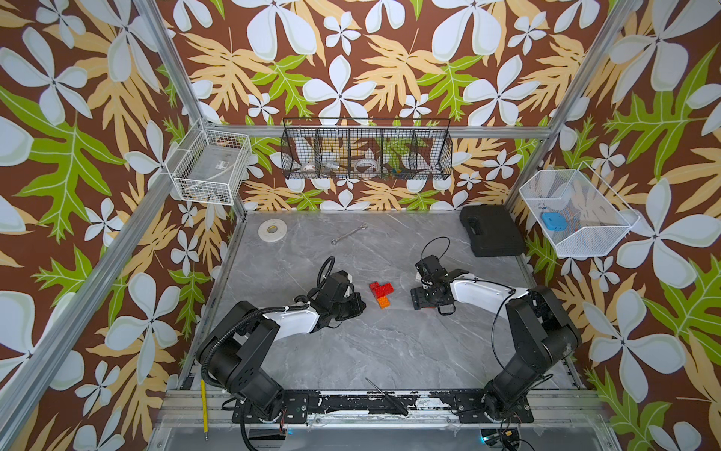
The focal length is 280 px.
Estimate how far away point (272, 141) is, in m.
0.989
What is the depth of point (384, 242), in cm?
113.2
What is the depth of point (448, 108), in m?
0.902
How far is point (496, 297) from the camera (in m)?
0.547
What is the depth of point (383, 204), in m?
1.248
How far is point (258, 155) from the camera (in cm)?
104.4
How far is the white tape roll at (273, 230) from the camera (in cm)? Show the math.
Endpoints: (258, 230), (288, 230)
True span ≈ 12.7 cm
Span in the image = 288 − 258 = 30 px
Depth = focal length × true span ÷ span in the image = 280 × 12.7 ÷ 30 = 118.5 cm
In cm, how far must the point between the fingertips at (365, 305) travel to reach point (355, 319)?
5.9
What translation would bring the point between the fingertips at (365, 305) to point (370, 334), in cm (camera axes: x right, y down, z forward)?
1.7, 8.8, -2.1
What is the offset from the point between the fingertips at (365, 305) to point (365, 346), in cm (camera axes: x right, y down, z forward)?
0.1, 11.7, -4.5
